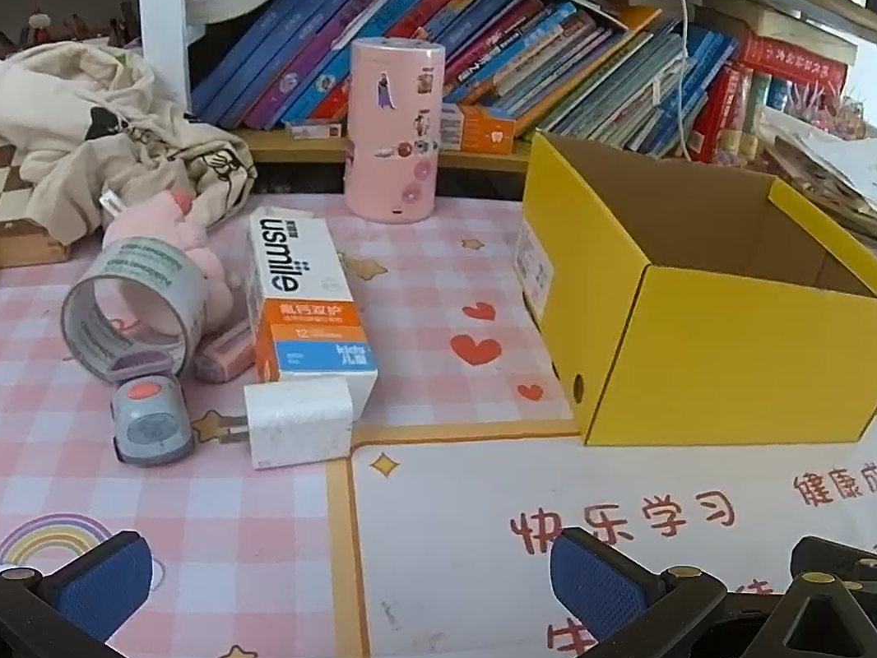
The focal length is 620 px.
Relative to the pink canister at (395, 132), does the red button at (146, 392) belong to the background or the foreground of the shot?
Answer:
the foreground
If the camera wanted to lean toward the red button at (146, 392), which way would it lean, left or right?
Answer:
left
If pixels are streamed from the bottom row upward, does the red button at (146, 392) arrive before the pink canister at (395, 132)?
Answer:
yes
Which direction, left or right, in the image should the pink canister at (395, 132) be carried to place it onto the red button at (146, 392)?
Answer:
left
